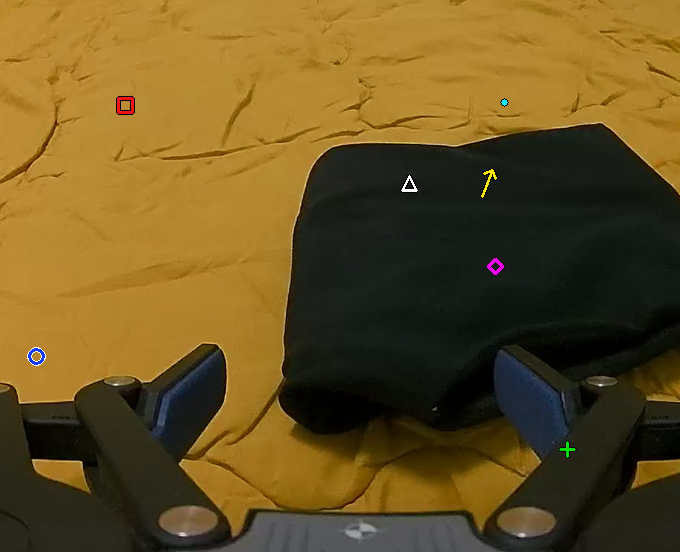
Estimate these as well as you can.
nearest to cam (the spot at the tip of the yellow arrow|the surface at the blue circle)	The surface at the blue circle
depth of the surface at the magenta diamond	264 millimetres
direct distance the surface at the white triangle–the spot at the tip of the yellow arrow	53 millimetres
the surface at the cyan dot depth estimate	499 millimetres
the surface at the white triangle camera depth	330 millimetres
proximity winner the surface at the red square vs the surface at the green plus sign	The surface at the green plus sign
